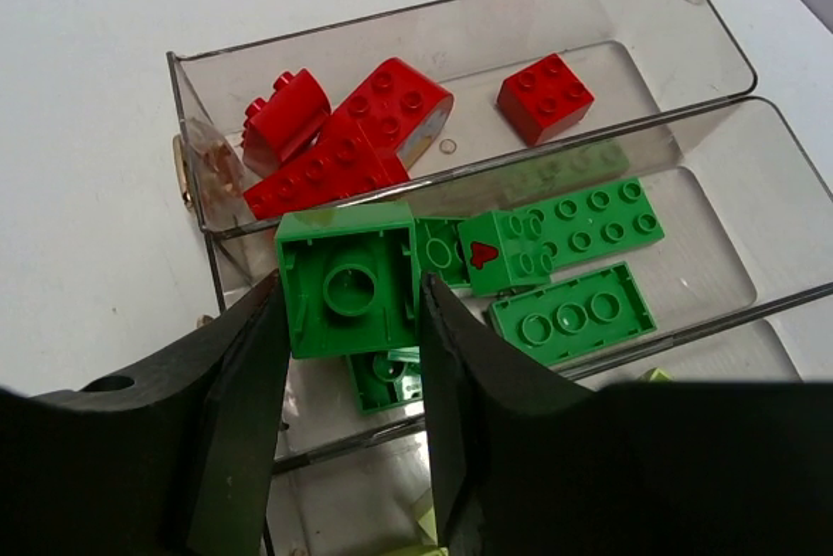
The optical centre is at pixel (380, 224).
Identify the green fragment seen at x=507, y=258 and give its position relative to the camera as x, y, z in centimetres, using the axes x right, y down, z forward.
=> (5.0, 1.4, 21.8)
